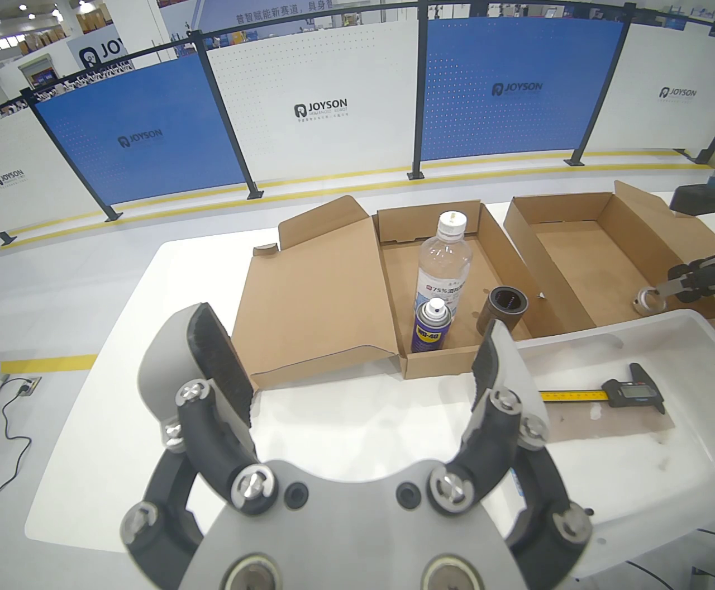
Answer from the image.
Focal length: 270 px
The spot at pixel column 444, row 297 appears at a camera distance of 35.3 cm.
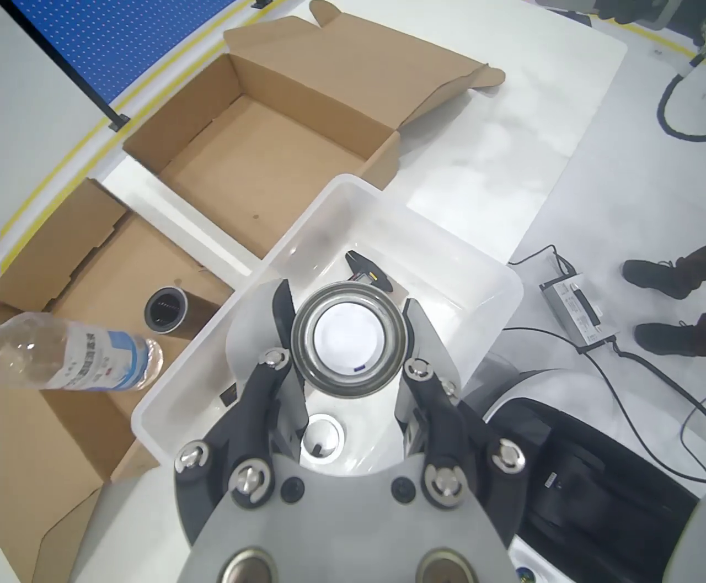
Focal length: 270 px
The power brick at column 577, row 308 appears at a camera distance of 88.8 cm.
